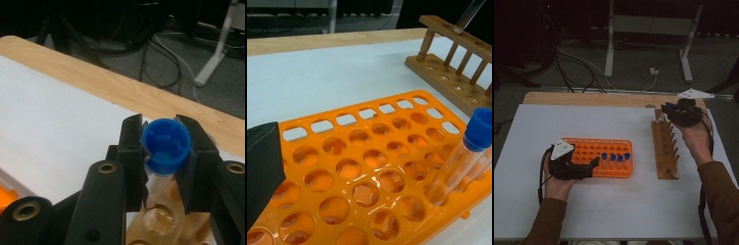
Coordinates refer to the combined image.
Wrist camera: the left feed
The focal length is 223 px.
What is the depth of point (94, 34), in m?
1.510
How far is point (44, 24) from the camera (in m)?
1.412
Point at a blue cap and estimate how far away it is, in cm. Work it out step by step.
Position in the image: (167, 144)
Opposite edges: (162, 118), (173, 173)
Size in the image = √((173 − 162)² + (173 − 118)²) = 56 px
Actual size ≈ 2.2 cm
Depth = focal length × actual size ÷ size in the image = 223 × 2.2 ÷ 56 = 8.8 cm
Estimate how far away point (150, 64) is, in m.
1.574
